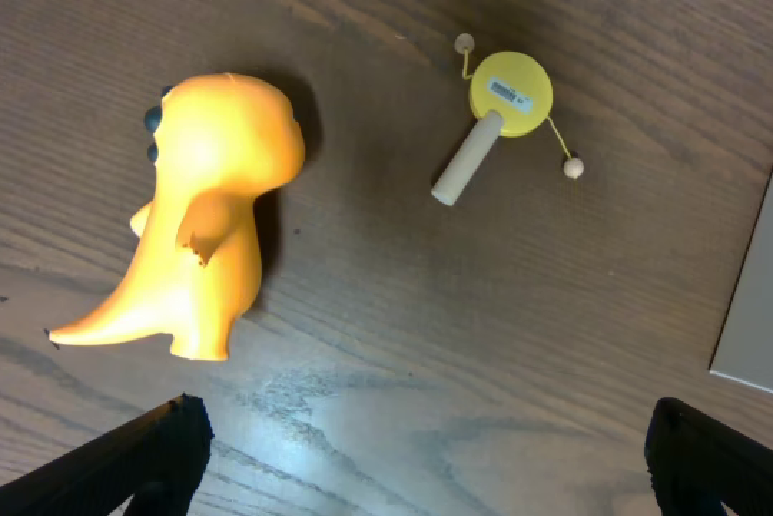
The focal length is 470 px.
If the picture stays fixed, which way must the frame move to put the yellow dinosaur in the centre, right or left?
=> Left.
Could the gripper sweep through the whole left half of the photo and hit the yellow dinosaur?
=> Yes.
